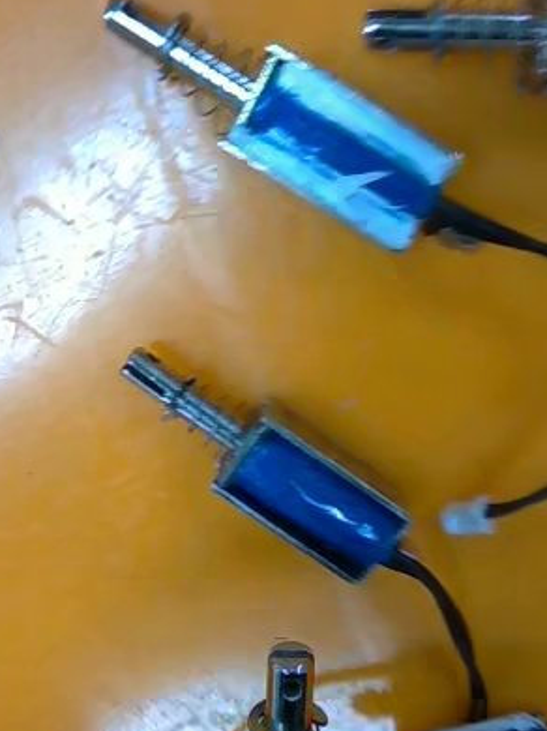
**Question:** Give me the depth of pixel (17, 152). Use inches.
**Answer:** Approx. 4.7 in.

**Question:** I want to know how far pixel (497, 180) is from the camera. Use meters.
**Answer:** Approx. 0.118 m.

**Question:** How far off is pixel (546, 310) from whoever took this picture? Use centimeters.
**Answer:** Approx. 12.2 cm.

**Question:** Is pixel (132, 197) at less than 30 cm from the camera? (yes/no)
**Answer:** Yes.

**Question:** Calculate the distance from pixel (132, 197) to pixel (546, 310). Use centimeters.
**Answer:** Approx. 7.0 cm.

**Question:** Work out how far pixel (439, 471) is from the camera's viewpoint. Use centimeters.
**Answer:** Approx. 12.9 cm.

